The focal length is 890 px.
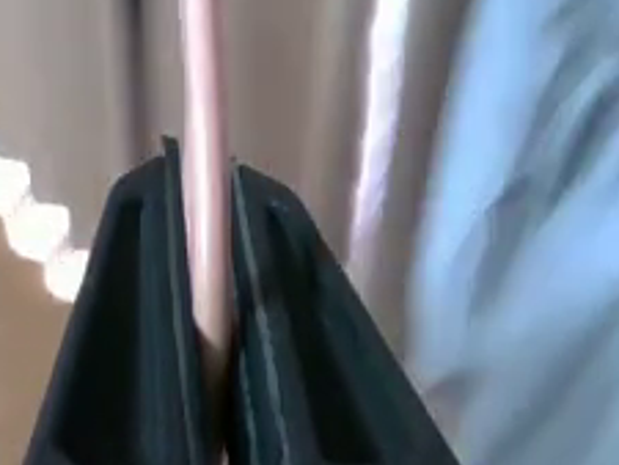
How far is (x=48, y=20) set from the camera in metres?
1.142

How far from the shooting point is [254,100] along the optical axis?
984 millimetres

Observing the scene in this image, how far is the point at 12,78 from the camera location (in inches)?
50.96

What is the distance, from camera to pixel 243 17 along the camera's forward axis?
91.6cm

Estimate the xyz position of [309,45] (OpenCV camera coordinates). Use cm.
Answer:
(-0.3, -18.0, 87.5)

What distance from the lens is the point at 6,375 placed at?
55.88 inches

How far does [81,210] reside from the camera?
1422 millimetres

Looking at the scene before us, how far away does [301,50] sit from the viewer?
0.889m

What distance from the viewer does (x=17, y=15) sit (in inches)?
46.33

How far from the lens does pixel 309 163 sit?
99.1cm
